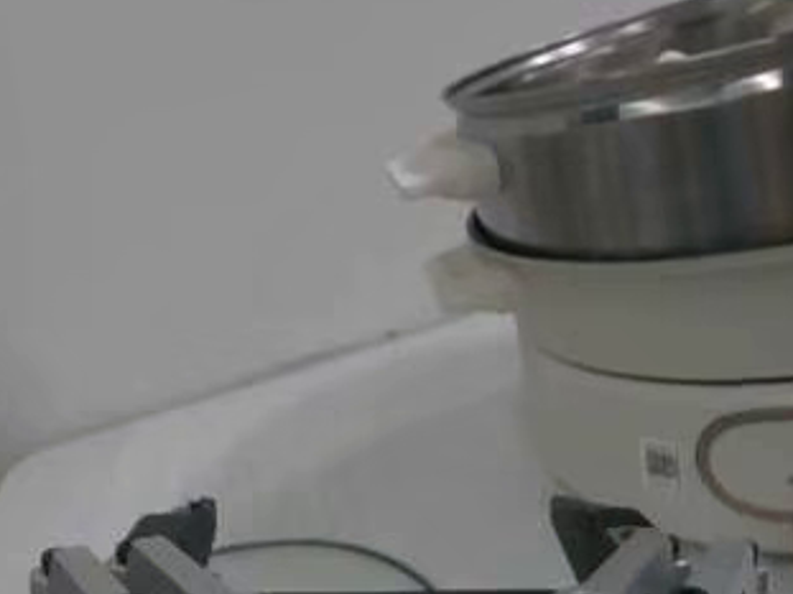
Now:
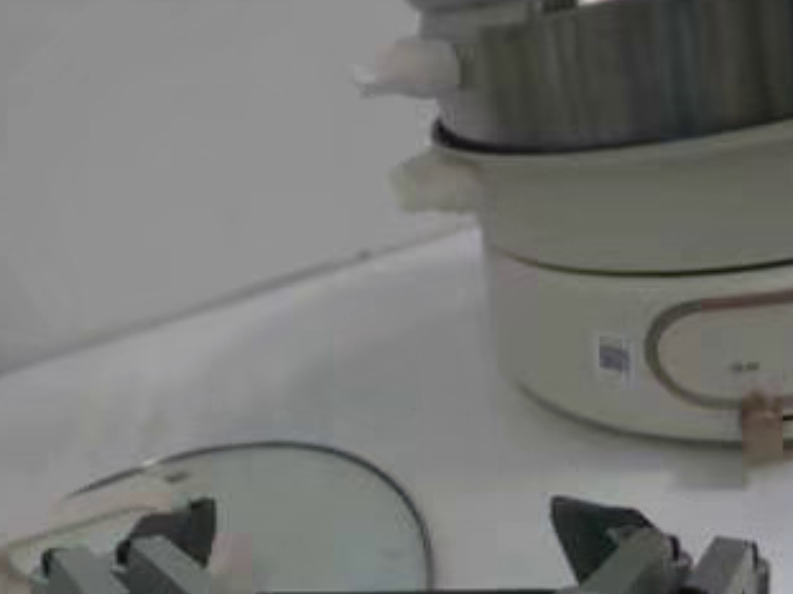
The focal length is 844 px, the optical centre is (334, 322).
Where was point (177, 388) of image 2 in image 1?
[205, 478]
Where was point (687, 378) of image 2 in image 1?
[740, 489]
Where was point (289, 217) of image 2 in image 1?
[316, 300]
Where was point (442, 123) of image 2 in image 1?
[478, 218]
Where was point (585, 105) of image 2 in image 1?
[629, 216]
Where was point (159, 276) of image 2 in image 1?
[186, 358]
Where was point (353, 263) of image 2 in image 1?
[381, 345]
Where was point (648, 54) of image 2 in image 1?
[694, 168]
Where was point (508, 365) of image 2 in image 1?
[548, 465]
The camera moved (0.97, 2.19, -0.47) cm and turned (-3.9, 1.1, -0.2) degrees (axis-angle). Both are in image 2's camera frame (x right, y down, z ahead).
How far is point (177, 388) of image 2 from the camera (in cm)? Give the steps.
In image 1: (205, 478)
Lens distortion: small
With the camera's turn undone = (205, 478) rotated by (3.9, -1.1, 0.2) degrees = (189, 419)
Disparity in y = 419 − 388 = 31 px
Pixels from centre = 419 − 322 = 97 px
Depth = (focal length × move down − pixels from centre × move ahead) / disparity = (844 × 2.19 − 97 × (-0.47)) / 31 = (1848.36 − (-45.59)) / 31 = 1893.95 / 31 = 61.1 cm
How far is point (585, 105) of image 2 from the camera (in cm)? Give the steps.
In image 1: (629, 216)
Lens distortion: small
With the camera's turn undone = (629, 216) rotated by (3.9, -1.1, 0.2) degrees = (614, 159)
Disparity in y = 159 − 105 = 54 px
Pixels from centre = 159 − 322 = -163 px
Depth = (focal length × move down − pixels from centre × move ahead) / disparity = (844 × 2.19 − (-163) × (-0.47)) / 54 = (1848.36 − 76.61) / 54 = 1771.75 / 54 = 32.8 cm
